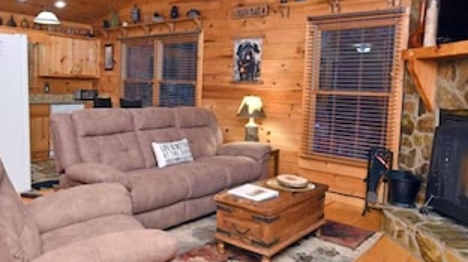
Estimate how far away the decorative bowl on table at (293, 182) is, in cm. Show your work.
Edges: (275, 180), (310, 183)
Actual size ≈ 27.3 cm
Apparent size = sqrt((310 - 275)^2 + (183 - 180)^2) = 35 px
Focal length ≈ 410 px
Distance = focal length * actual size / apparent size = 410 * 27.3 / 35 = 319.8 cm
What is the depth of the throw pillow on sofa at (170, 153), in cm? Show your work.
Edges: (154, 156), (190, 147)
Actual size ≈ 35.7 cm
Apparent size = sqrt((190 - 154)^2 + (156 - 147)^2) = 37 px
Distance = focal length * actual size / apparent size = 410 * 35.7 / 37 = 395.6 cm
